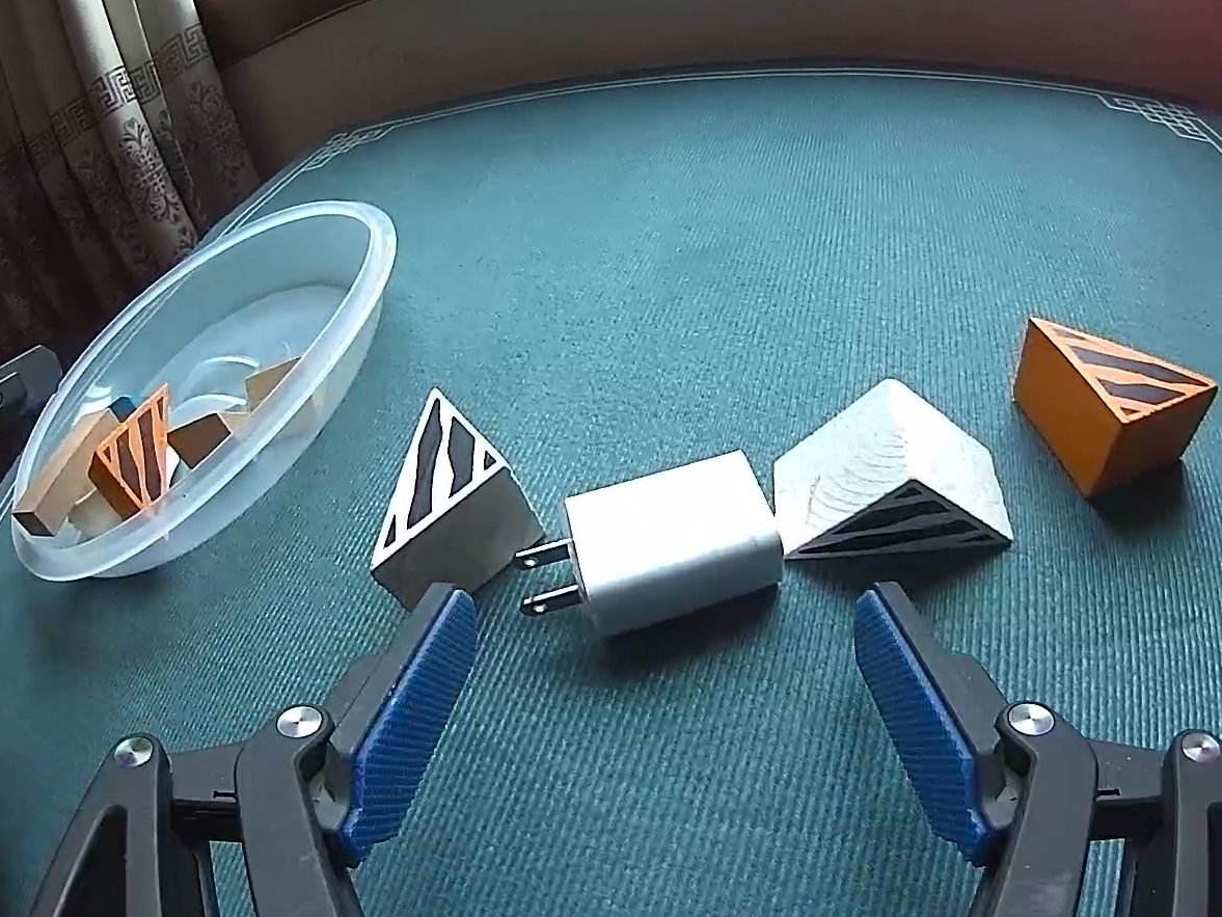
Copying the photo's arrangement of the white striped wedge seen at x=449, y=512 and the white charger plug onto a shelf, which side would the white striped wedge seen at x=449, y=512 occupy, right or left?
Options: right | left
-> left
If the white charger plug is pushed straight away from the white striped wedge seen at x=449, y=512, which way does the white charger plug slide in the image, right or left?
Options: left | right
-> right
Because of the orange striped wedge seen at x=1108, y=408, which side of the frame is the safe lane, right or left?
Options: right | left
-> left
